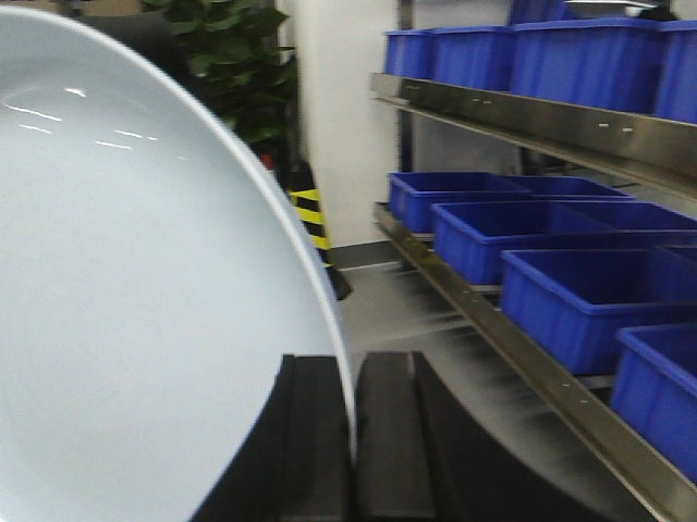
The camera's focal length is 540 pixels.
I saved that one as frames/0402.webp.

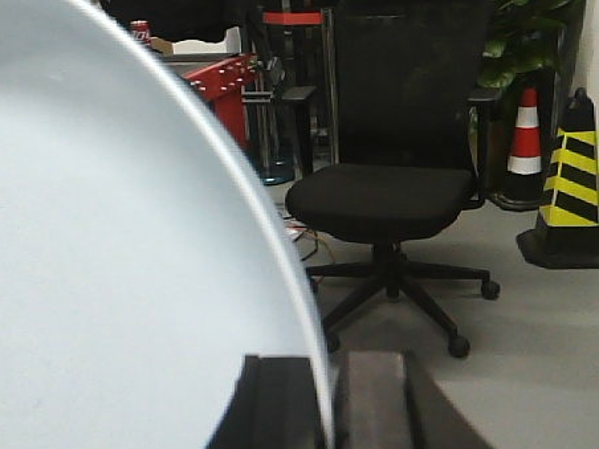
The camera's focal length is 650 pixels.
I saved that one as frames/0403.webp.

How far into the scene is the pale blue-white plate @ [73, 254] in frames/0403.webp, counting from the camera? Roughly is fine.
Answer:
Close to 0.16 meters.
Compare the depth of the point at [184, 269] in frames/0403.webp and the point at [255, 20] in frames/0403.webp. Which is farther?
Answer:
The point at [255, 20] in frames/0403.webp, it's more distant.
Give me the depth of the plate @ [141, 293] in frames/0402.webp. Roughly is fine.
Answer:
Estimated at 0.15 meters.
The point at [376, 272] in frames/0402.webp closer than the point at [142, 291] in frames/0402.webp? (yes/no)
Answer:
No.
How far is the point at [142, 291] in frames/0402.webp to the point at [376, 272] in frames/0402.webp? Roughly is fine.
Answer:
Best guess: 2.54 meters.
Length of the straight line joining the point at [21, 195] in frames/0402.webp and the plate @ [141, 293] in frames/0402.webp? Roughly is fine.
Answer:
Roughly 0.04 meters in a straight line.
